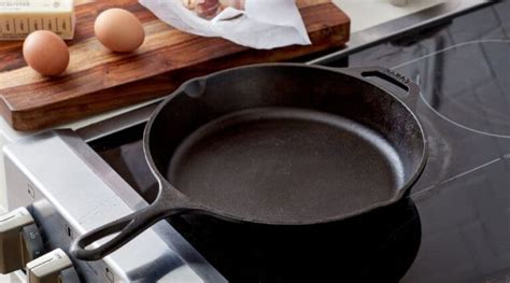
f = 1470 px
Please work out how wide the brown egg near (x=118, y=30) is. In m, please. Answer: approximately 0.05 metres
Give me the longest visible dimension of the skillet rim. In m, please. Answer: approximately 0.27 metres
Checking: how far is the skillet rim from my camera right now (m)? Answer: approximately 1.44 metres
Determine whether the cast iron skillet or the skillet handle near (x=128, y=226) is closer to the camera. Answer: the skillet handle
